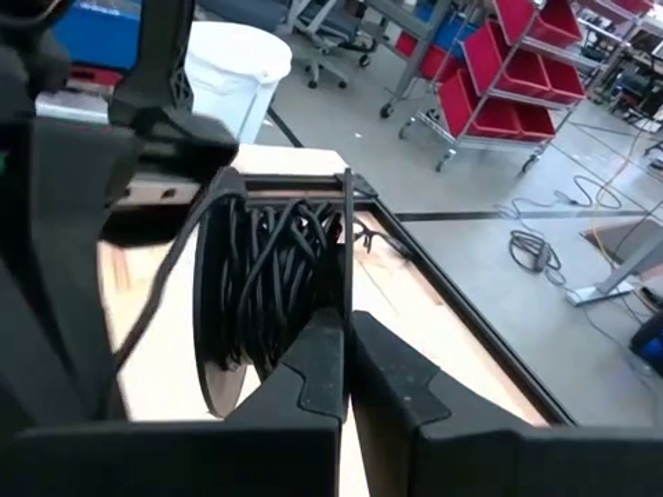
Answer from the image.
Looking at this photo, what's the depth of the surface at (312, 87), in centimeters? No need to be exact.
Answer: ~345 cm.
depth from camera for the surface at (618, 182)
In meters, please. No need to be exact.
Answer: ~4.40 m.
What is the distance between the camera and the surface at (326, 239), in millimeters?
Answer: ~119 mm.
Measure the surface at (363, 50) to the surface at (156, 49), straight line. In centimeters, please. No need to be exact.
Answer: ~422 cm.
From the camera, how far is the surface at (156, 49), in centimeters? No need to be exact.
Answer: ~41 cm.
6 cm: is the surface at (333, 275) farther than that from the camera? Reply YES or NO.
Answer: YES.
